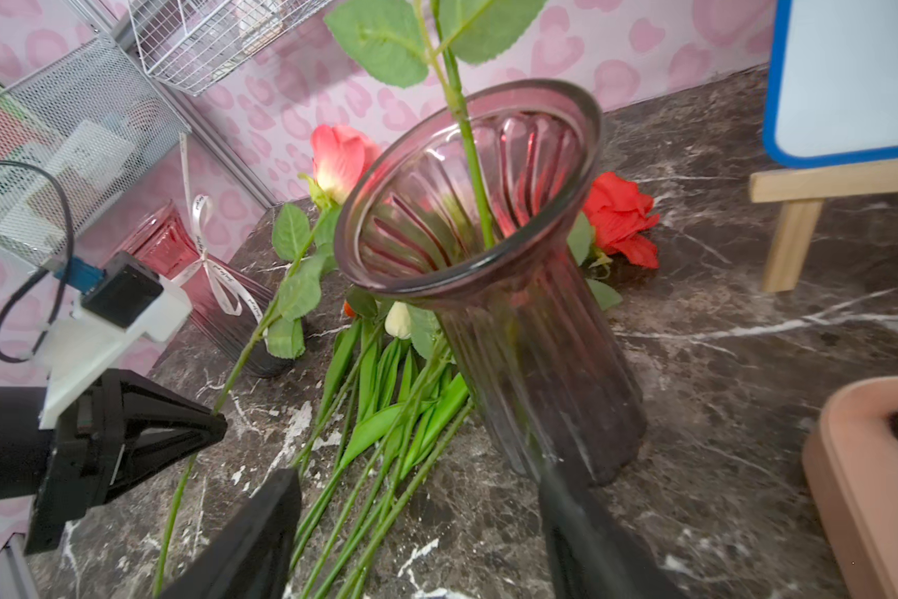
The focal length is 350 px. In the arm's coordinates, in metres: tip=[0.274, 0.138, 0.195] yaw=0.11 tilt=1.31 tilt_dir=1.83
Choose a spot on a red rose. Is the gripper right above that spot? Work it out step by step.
Red rose: pixel (619, 216)
Spot straight below the gripper: (561, 593)
Gap right in the image ≈ 0.123 m
Gap up in the image ≈ 0.217 m
Image right, in the arm's axes = (cos(yaw), sin(yaw)) = (cos(0.11), sin(0.11)) = (0.994, 0.110)
Image up, in the arm's axes = (-sin(yaw), cos(yaw)) = (-0.110, 0.994)
Move = gap right × image right + gap up × image up = 0.123 × (0.994, 0.110) + 0.217 × (-0.110, 0.994) = (0.098, 0.229) m
New position = tip + move = (0.274, 0.138) + (0.098, 0.229) = (0.372, 0.367) m
Length of the move = √(0.098² + 0.229²) = 0.249 m
Lined up (within 0.02 m)? 0.249 ≥ 0.02, so no
